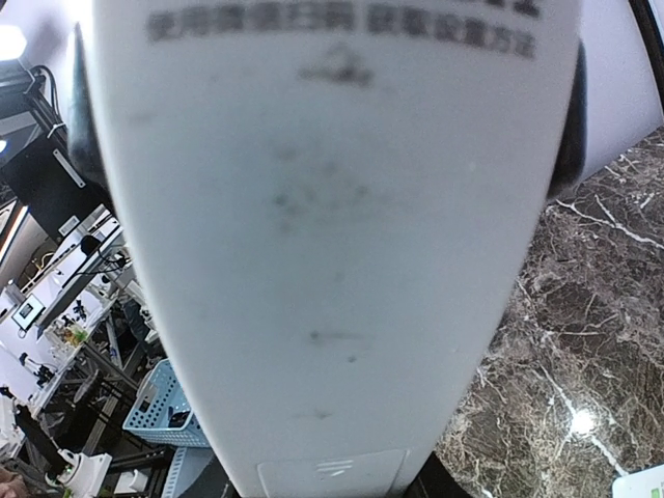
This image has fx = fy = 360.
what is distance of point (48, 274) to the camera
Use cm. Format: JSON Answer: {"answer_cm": 273.2}
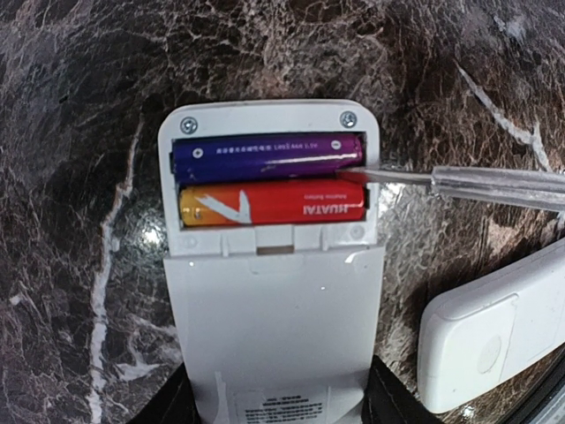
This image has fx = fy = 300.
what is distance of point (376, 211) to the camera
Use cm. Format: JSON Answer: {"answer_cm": 7.1}
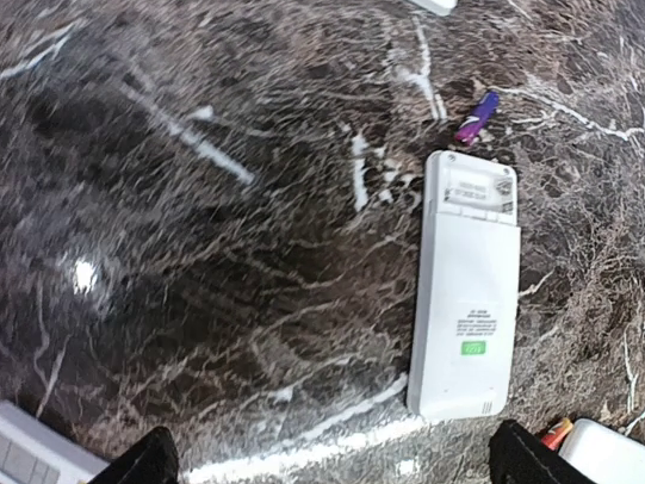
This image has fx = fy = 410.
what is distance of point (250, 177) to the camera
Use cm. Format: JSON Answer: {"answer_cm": 18.8}
